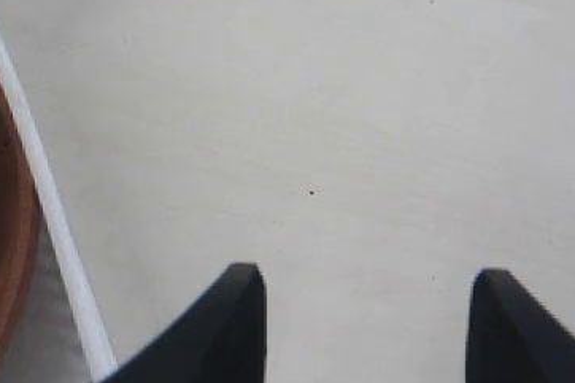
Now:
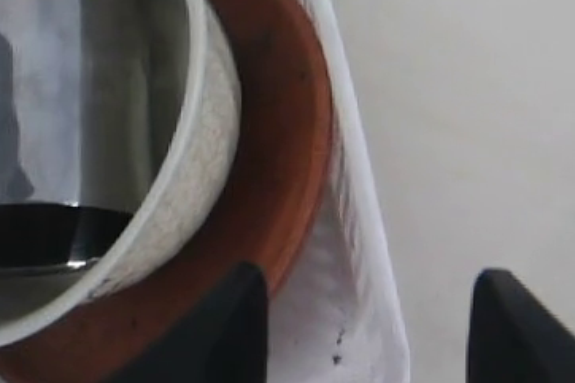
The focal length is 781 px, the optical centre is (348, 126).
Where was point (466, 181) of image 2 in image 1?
[201, 213]
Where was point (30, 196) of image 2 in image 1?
out of view
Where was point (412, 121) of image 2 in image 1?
[144, 164]
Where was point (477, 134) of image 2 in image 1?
[207, 167]
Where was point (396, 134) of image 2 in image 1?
[130, 179]
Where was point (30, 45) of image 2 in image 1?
out of view
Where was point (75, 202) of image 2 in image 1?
out of view
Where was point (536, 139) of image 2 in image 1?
[260, 163]
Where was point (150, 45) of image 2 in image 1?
out of view
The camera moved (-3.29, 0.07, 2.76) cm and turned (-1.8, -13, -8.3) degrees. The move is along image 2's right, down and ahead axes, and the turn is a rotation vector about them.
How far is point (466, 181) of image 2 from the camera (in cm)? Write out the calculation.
Same point in image 1: (201, 213)
Lens distortion: small
With the camera's turn undone = (201, 213) rotated by (1.8, 13, 8.3) degrees = (370, 178)
Shift in x = 370 - 466 = -96 px
Pixels from centre = 370 - 348 = 22 px
Depth = (focal length * move right - pixels from centre * move ahead) / shift = (781 * (-3.29) - 22 * 2.76) / (-96) = (-2569.49 - 60.72) / (-96) = -2630.21 / (-96) = 27.4 cm
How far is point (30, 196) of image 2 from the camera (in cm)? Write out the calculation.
Same point in image 1: out of view, so can't triangulate
Depth by eye: about 18.7 cm
